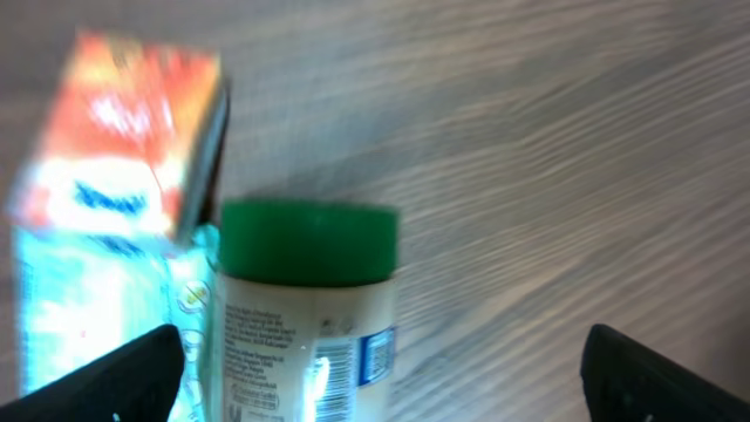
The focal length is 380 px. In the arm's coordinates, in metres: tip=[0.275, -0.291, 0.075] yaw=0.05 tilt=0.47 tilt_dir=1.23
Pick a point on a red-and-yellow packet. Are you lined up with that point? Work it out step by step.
Red-and-yellow packet: at (138, 99)
Where the gripper would land: (359, 320)
Gap right in the image ≈ -0.076 m
Gap up in the image ≈ 0.073 m
Image right, in the arm's axes = (cos(yaw), sin(yaw)) = (cos(0.05), sin(0.05)) = (0.999, 0.050)
Image up, in the arm's axes = (-sin(yaw), cos(yaw)) = (-0.050, 0.999)
Move = gap right × image right + gap up × image up = -0.076 × (0.999, 0.050) + 0.073 × (-0.050, 0.999) = (-0.080, 0.069) m
Target = tip + move = (0.275, -0.291) + (-0.080, 0.069) = (0.195, -0.222) m
Length of the move = √((-0.080)² + 0.069²) = 0.106 m
Lined up (within 0.02 m)? 0.106 ≥ 0.02, so no
